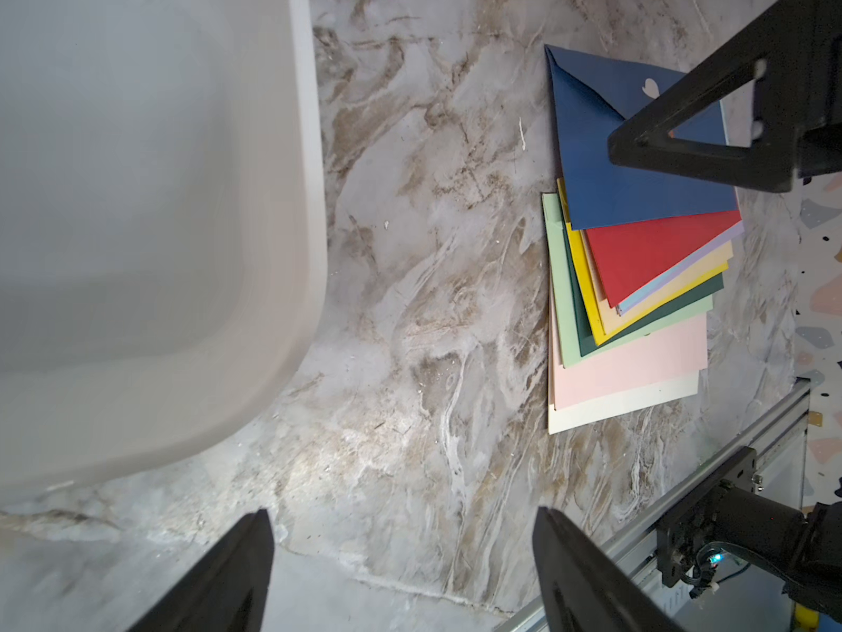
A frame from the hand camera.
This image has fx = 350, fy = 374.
Should the jaws be shifted right to match up with the blue envelope?
A. Yes B. No

A

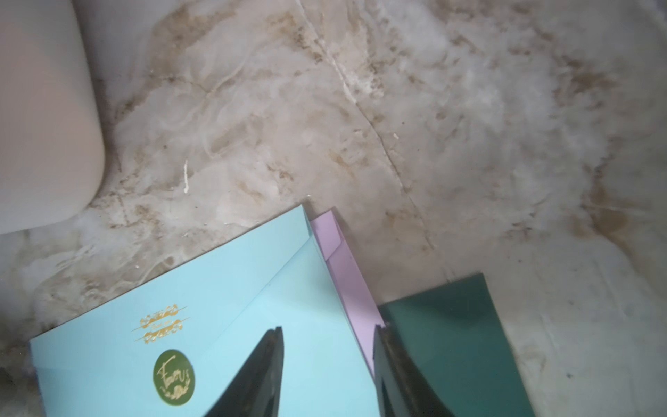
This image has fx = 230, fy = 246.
Should the jaws be shifted right to match up with the round seal?
A. No B. Yes

A

